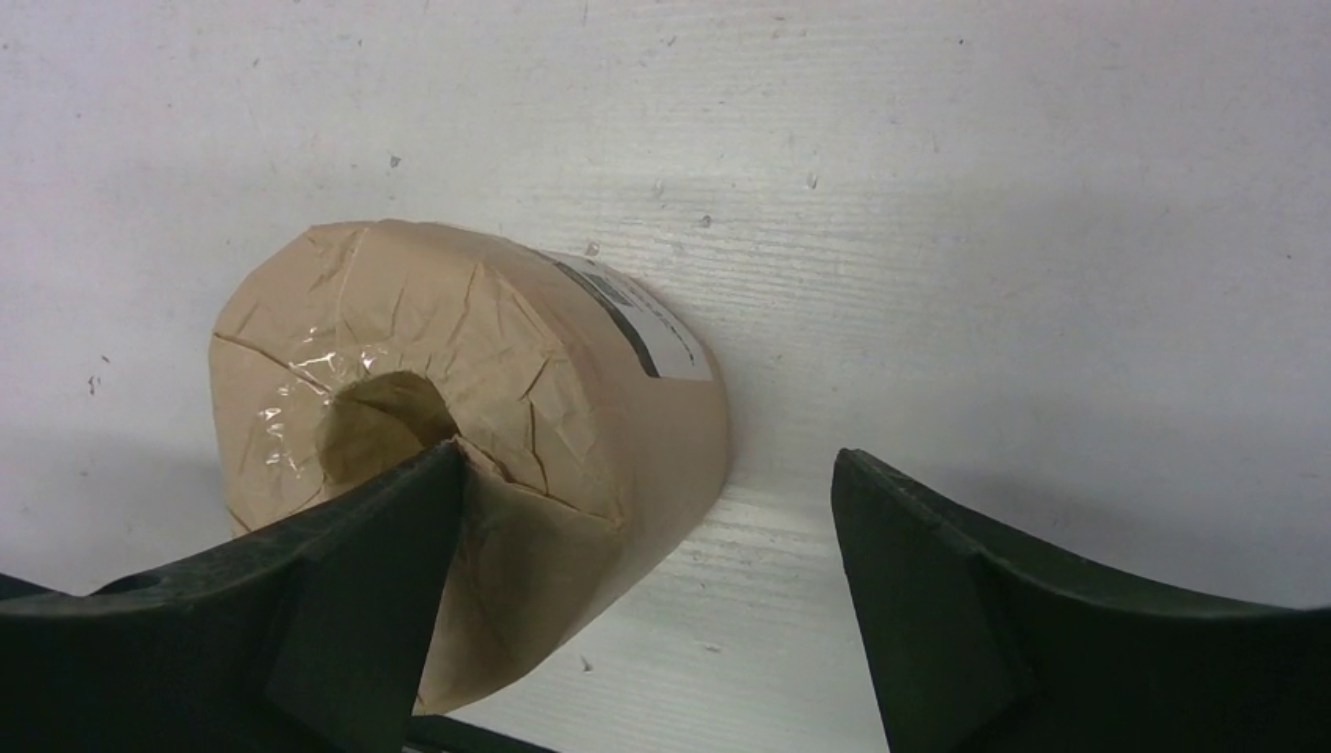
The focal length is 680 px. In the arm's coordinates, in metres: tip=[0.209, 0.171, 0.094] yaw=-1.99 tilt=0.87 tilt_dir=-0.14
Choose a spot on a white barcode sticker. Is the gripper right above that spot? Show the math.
White barcode sticker: pixel (667, 349)
Going straight down, the gripper lands at: (646, 458)
Error right in the image ≈ -0.006 m (measured in the arm's xy plane; from this camera angle, the point appears right of the landing spot)
Error up in the image ≈ 0.024 m
Image right, in the arm's axes = (cos(yaw), sin(yaw)) = (cos(-1.99), sin(-1.99)) = (-0.407, -0.913)
Image up, in the arm's axes = (-sin(yaw), cos(yaw)) = (0.913, -0.407)
Move = error right · image right + error up · image up = -0.006 · (-0.407, -0.913) + 0.024 · (0.913, -0.407) = (0.024, -0.004) m
Target = tip + move = (0.209, 0.171) + (0.024, -0.004) = (0.233, 0.167) m
Distance to move = √(0.024² + (-0.004)²) = 0.024 m
Lined up (within 0.02 m)? 0.024 ≥ 0.02, so no
